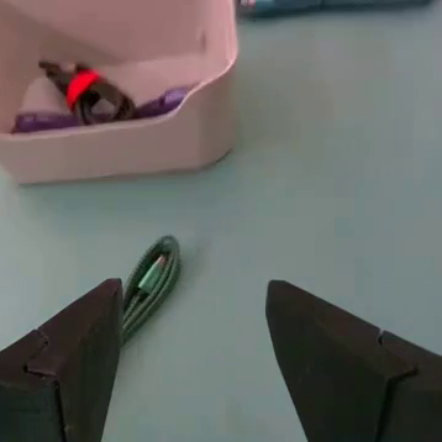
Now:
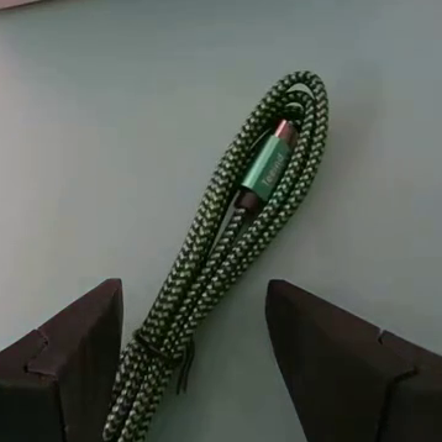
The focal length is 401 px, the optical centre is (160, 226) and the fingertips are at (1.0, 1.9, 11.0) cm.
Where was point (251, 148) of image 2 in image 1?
[144, 268]
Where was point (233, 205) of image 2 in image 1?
[132, 298]
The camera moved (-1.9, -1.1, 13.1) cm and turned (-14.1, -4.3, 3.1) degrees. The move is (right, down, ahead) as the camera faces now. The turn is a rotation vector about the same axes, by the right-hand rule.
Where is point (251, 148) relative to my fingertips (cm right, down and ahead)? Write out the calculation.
In image 1: (144, 268)
Lens distortion: small
Corrected for the turn = (144, 268) rotated by (14.1, 4.3, -3.1) degrees = (174, 169)
Disparity in x = 174 - 251 = -77 px
Pixels from centre = 174 - 160 = 14 px
Depth = (focal length · move right - pixels from centre · move ahead) / disparity = (401 · (-1.9) - 14 · 13.1) / (-77) = (-761.9 - 183.4) / (-77) = -945.3 / (-77) = 12.3 cm
Right of the camera = (x - centre x) · depth / focal length = (251 - 160) · 12.3 / 401 = 2.8 cm
Down from the camera = (y - centre y) · depth / focal length = (148 - 226) · 12.3 / 401 = -2.4 cm
From the fingertips = (right, down, depth) - fingertips = (2.8, -2.4, 12.3) - (1.0, 1.9, 11.0) = (1.8, -4.3, 1.3) cm
Is that point where the fingertips would close? no
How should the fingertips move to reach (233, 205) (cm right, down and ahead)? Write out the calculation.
In image 1: (132, 298)
Lens distortion: small
Corrected for the turn = (132, 298) rotated by (14.1, 4.3, -3.1) degrees = (164, 199)
Disparity in x = 164 - 233 = -69 px
Pixels from centre = 164 - 160 = 4 px
Depth = (focal length · move right - pixels from centre · move ahead) / disparity = (401 · (-1.9) - 4 · 13.1) / (-69) = (-761.9 - 52.4) / (-69) = -814.3 / (-69) = 11.8 cm
Right of the camera = (x - centre x) · depth / focal length = (233 - 160) · 11.8 / 401 = 2.1 cm
Down from the camera = (y - centre y) · depth / focal length = (205 - 226) · 11.8 / 401 = -0.6 cm
From the fingertips = (right, down, depth) - fingertips = (2.1, -0.6, 11.8) - (1.0, 1.9, 11.0) = (1.1, -2.5, 0.8) cm
Is that point where the fingertips would close? no
